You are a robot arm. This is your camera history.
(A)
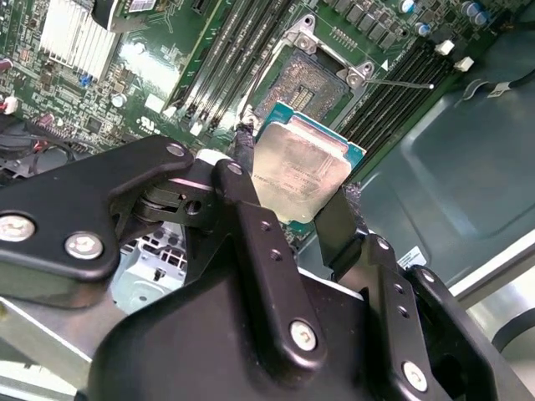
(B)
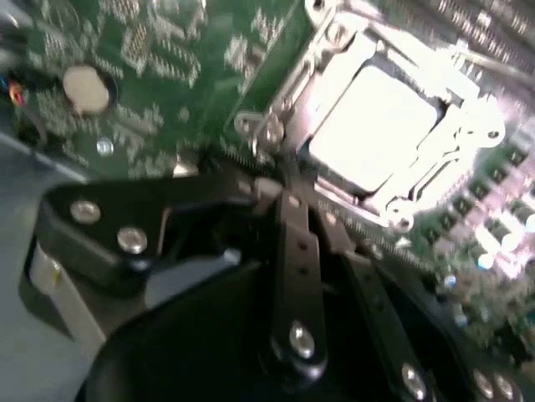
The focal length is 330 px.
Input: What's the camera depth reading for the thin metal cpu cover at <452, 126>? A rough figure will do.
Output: 0.14 meters
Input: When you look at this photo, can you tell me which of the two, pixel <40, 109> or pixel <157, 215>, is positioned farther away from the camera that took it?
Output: pixel <40, 109>
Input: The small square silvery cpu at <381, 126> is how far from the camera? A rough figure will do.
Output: 0.14 meters
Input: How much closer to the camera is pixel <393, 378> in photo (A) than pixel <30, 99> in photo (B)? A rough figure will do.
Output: 0.09 meters
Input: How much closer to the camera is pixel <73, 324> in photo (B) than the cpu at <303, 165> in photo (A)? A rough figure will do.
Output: 0.07 meters
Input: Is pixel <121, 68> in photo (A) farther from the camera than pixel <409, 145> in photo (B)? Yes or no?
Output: yes
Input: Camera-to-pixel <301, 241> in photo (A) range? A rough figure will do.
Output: 0.34 meters
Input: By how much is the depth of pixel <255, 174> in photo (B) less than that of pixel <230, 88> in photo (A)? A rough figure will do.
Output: 0.09 meters
